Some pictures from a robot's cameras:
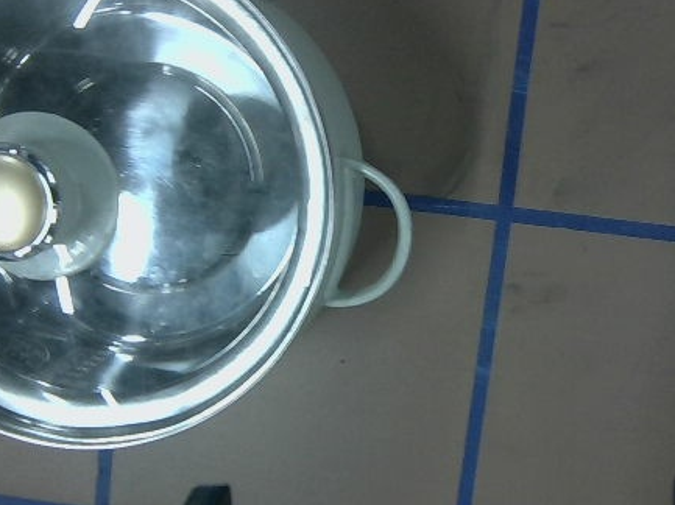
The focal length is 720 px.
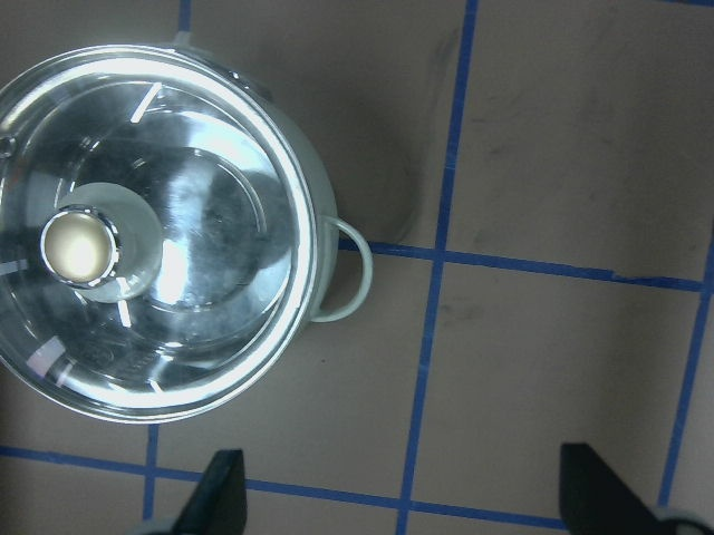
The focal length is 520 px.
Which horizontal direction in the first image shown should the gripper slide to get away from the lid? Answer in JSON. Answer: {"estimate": "right"}
